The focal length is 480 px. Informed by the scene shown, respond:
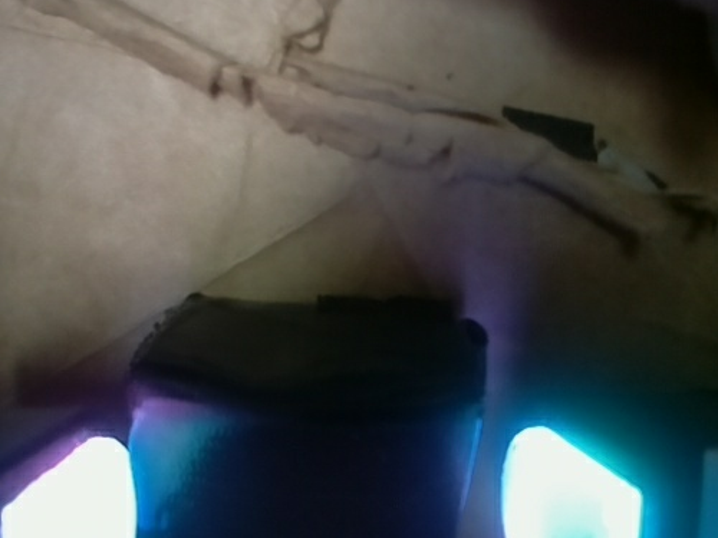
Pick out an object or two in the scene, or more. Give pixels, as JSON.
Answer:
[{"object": "black box", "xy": [309, 456]}]

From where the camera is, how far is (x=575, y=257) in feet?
0.233

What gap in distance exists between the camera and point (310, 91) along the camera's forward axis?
65mm

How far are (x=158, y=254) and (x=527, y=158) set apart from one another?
55mm

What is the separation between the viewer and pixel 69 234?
6.6 cm

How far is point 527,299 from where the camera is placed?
0.237 feet

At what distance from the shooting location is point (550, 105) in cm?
6.8

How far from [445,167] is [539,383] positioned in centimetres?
3.6

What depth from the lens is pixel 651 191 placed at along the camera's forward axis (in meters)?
0.070

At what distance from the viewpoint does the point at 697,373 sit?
76 millimetres

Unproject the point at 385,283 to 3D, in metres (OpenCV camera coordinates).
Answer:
(0.004, 0.002, 0.071)

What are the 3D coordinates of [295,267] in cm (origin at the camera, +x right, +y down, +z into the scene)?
(-0.9, 0.0, 6.9)

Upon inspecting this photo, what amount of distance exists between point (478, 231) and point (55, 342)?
0.223 feet

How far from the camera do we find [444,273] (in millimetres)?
71

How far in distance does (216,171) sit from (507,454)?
0.204 ft
